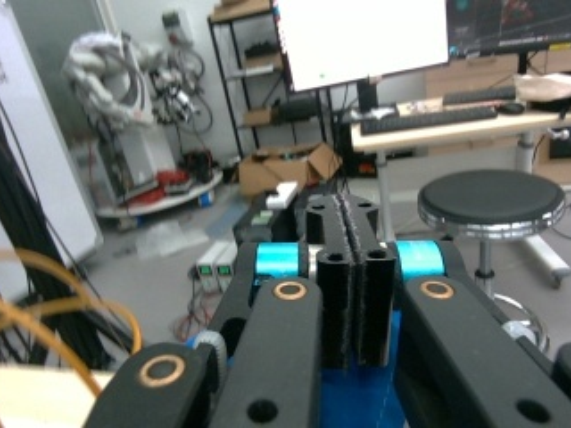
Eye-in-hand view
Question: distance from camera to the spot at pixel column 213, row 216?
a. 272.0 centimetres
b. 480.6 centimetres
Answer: a

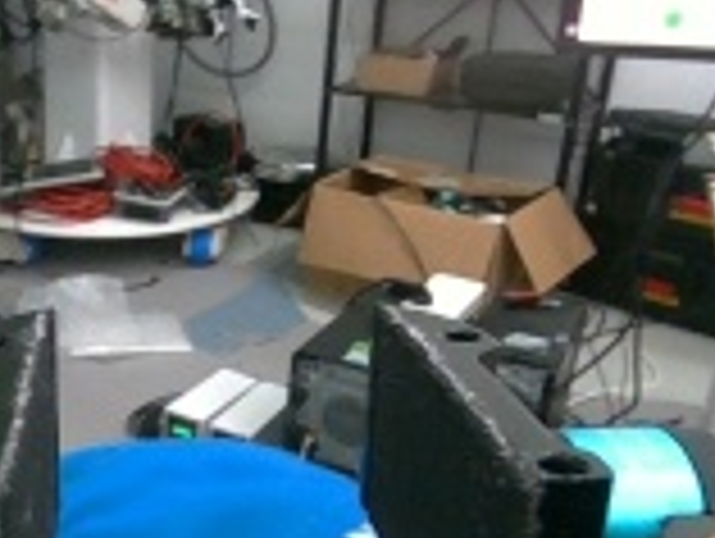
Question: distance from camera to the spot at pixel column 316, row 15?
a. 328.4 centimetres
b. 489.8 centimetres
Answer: a

